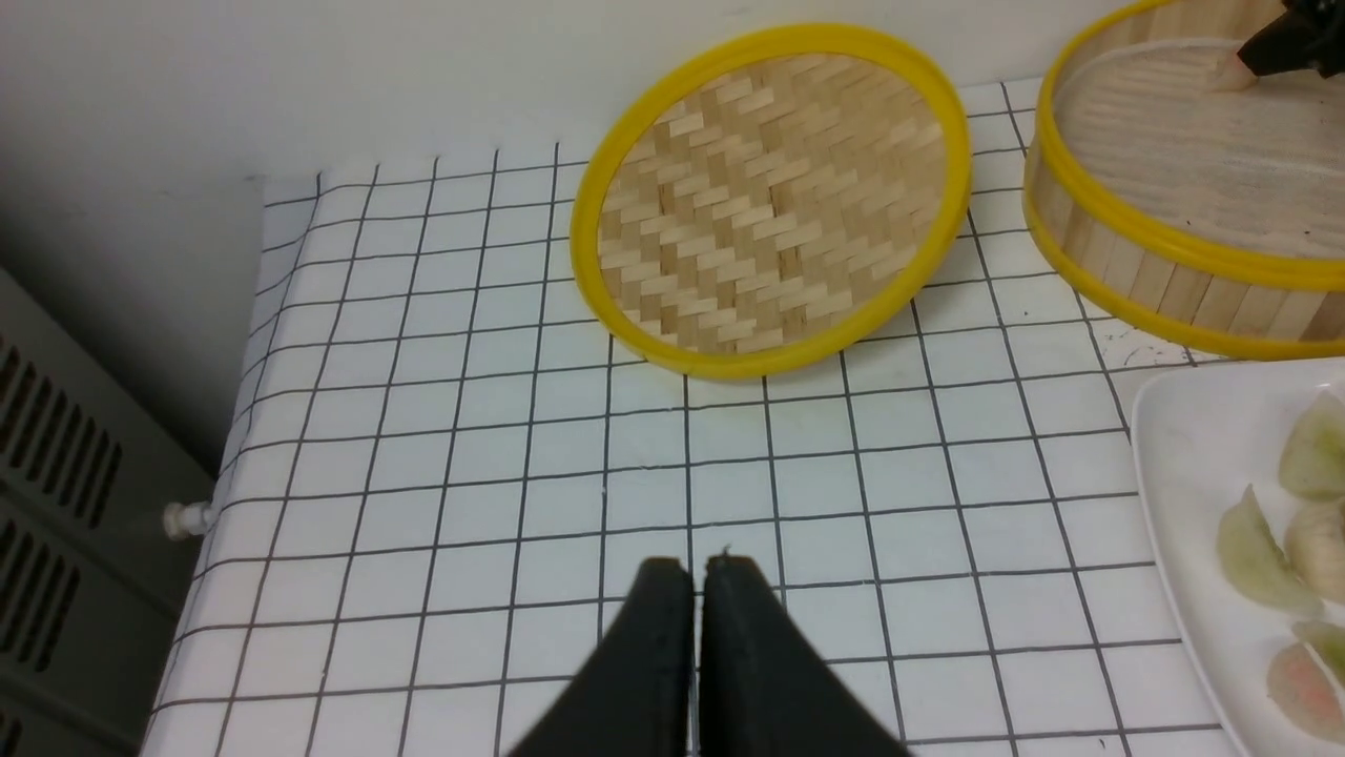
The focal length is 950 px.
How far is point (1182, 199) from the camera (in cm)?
56.8
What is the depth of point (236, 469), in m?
0.589
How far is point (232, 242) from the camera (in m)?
0.808
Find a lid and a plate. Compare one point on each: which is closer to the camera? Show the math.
Lid: at (778, 185), depth ≈ 63.4 cm
Plate: at (1216, 413), depth ≈ 50.2 cm
Comparison: 50.2 < 63.4
Closer to the camera: plate
